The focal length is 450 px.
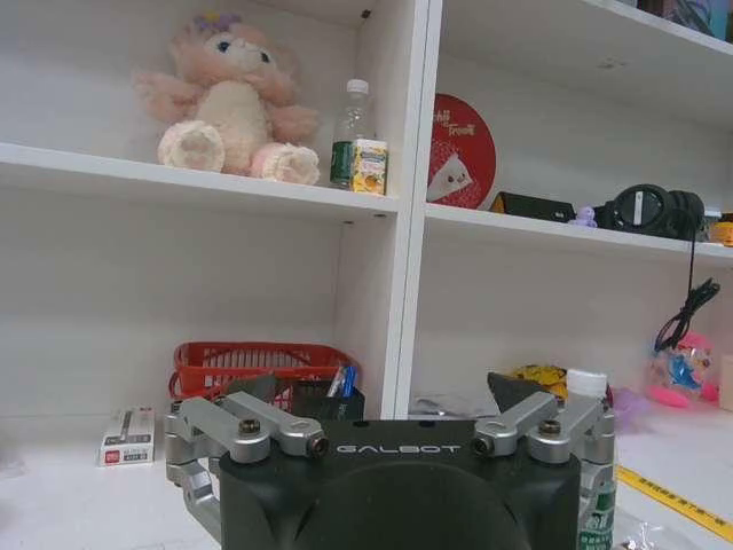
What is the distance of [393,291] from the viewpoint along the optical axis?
57.2cm

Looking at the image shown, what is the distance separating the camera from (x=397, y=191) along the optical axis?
57.3 centimetres

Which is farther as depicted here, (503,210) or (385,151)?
(503,210)

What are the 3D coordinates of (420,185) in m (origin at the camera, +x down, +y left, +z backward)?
(-0.120, -0.076, -0.577)

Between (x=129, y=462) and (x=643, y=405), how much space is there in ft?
2.760

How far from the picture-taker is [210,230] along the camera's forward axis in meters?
0.718

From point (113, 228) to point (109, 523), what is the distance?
421 mm

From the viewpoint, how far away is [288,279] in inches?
30.12

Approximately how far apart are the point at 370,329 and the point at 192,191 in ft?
0.963

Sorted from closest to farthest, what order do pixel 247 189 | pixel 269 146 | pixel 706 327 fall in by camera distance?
pixel 247 189 → pixel 269 146 → pixel 706 327

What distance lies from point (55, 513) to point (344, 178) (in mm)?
500

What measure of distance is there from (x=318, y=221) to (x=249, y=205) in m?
0.166

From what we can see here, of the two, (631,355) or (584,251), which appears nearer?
(584,251)

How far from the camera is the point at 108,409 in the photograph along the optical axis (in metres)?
0.679

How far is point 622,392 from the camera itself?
0.872 m

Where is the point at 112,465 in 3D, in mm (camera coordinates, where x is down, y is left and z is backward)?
(220, 291, -520)

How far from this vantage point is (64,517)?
41.6cm

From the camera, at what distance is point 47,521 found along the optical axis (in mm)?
408

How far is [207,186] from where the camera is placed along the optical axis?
1.604ft

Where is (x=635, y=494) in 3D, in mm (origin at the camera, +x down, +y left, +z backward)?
(271, -343, -557)

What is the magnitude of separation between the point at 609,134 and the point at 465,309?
52.3 cm

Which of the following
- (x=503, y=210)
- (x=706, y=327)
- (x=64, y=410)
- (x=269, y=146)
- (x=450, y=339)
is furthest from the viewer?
(x=706, y=327)

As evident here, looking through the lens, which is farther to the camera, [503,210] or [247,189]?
[503,210]
